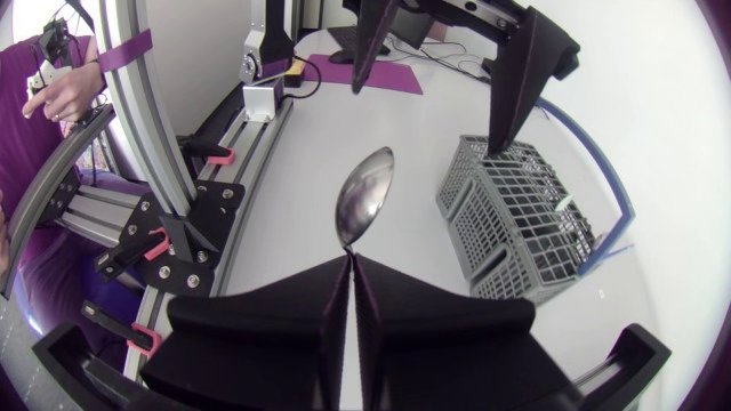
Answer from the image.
nearer to lens (the basket @ (520,217) / pixel (190,90)) = basket @ (520,217)
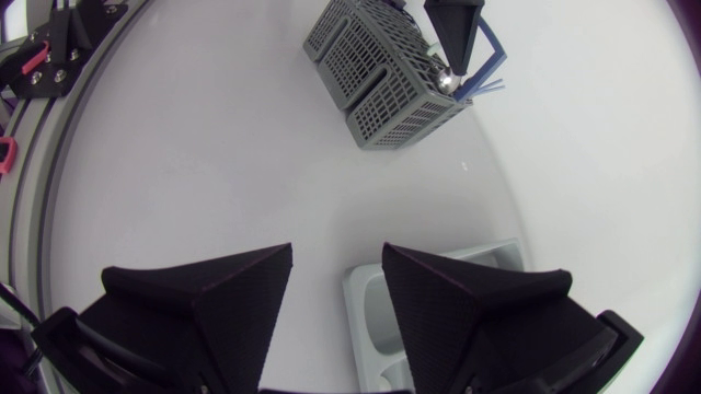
nearer to lens (the organizer @ (372,290) / pixel (526,254)) = organizer @ (372,290)
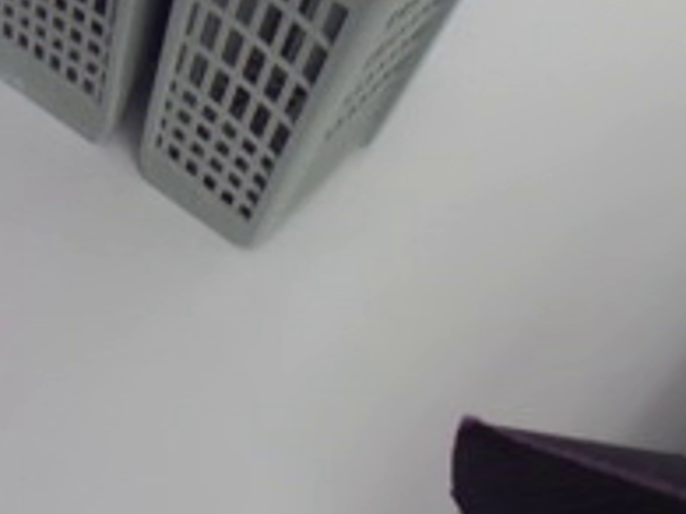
nearer to lens (pixel (532,12) / pixel (416,128)) = pixel (416,128)
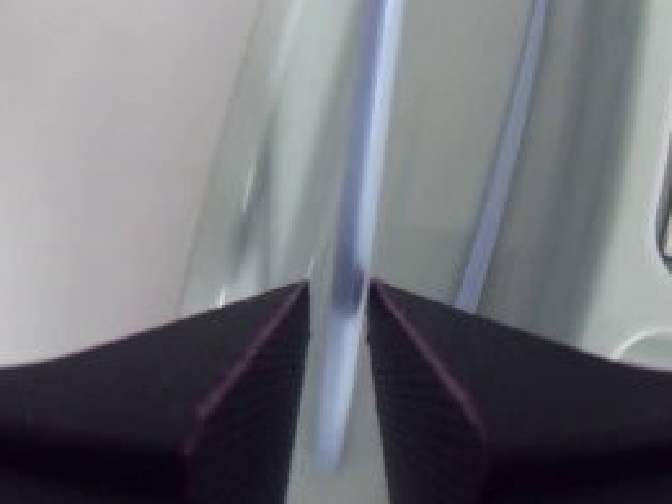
nearer to lens (pixel (161,293) / the drawer organizer @ (580,246)) = drawer organizer @ (580,246)
